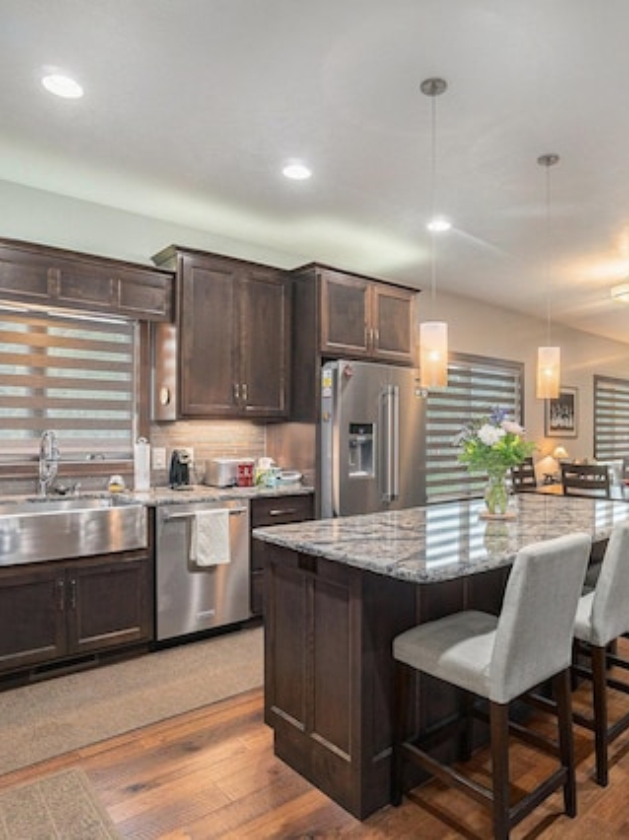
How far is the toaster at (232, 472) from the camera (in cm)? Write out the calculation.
Endpoints: (204, 473), (253, 472)
Actual size ~ 34.2 cm
Size in the image = sqrt((253 - 204)**2 + (473 - 472)**2) = 49 px
Focal length ~ 600 px
Depth = focal length * actual size / size in the image = 600 * 34.2 / 49 = 418.8 cm
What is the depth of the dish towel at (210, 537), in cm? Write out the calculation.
Endpoints: (210, 509), (210, 567)
Actual size ~ 34.7 cm
Size in the image = 567 - 509 = 58 px
Depth = focal length * actual size / size in the image = 600 * 34.7 / 58 = 359.0 cm
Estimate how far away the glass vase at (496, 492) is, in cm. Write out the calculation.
Endpoints: (497, 468), (496, 518)
Actual size ~ 23.3 cm
Size in the image = sqrt((497 - 496)**2 + (518 - 468)**2) = 50 px
Depth = focal length * actual size / size in the image = 600 * 23.3 / 50 = 279.6 cm
